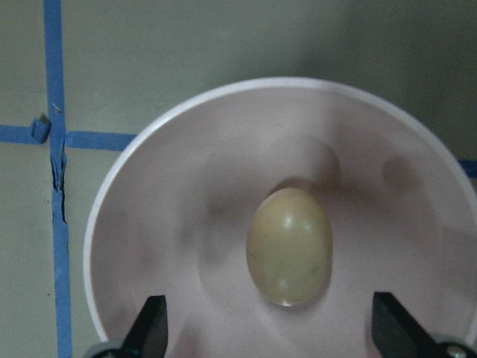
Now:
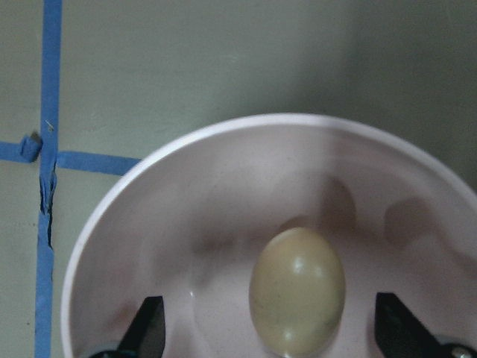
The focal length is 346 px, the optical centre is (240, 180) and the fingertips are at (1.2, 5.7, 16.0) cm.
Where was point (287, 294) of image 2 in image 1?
[279, 247]
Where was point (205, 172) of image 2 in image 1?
[202, 140]
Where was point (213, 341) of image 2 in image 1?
[219, 297]
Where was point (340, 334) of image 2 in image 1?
[333, 285]
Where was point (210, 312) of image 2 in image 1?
[215, 272]
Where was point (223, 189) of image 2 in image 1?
[221, 155]
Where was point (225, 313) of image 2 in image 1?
[229, 273]
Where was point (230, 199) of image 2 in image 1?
[228, 166]
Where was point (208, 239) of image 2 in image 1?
[209, 204]
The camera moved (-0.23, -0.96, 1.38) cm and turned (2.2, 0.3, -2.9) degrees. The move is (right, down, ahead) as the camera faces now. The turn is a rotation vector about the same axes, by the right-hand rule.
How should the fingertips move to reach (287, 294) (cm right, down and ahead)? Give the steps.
Same point in image 1: (279, 247)
Lens distortion: small
Without the rotation = (279, 247) rotated by (-2.2, -0.3, 2.9) degrees = (274, 263)
Disparity in y = 263 - 294 = -31 px
Pixels from centre = 263 - 180 = 83 px
Depth = (focal length · move down - pixels from centre · move ahead) / disparity = (346 · (-0.96) - 83 · 1.38) / (-31) = (-332.16 - 114.54) / (-31) = -446.7 / (-31) = 14.4 cm
Right of the camera = (x - centre x) · depth / focal length = (287 - 240) · 14.4 / 346 = 2.0 cm
Down from the camera = (y - centre y) · depth / focal length = (294 - 180) · 14.4 / 346 = 4.7 cm
Offset = (right, down, depth) - fingertips = (2.0, 4.7, 14.4) - (1.2, 5.7, 16.0) = (0.8, -1.0, -1.6) cm
Is that point where the fingertips would close? maybe
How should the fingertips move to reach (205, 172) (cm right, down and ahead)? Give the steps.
Same point in image 1: (202, 140)
Lens distortion: small
Without the rotation = (202, 140) rotated by (-2.2, -0.3, 2.9) degrees = (202, 151)
Disparity in y = 151 - 172 = -21 px
Pixels from centre = 151 - 180 = -29 px
Depth = (focal length · move down - pixels from centre · move ahead) / disparity = (346 · (-0.96) - (-29) · 1.38) / (-21) = (-332.16 - (-40.02)) / (-21) = -292.14 / (-21) = 13.9 cm
Right of the camera = (x - centre x) · depth / focal length = (205 - 240) · 13.9 / 346 = -1.4 cm
Down from the camera = (y - centre y) · depth / focal length = (172 - 180) · 13.9 / 346 = -0.3 cm
Offset = (right, down, depth) - fingertips = (-1.4, -0.3, 13.9) - (1.2, 5.7, 16.0) = (-2.6, -6.0, -2.1) cm
Is that point where the fingertips would close? no
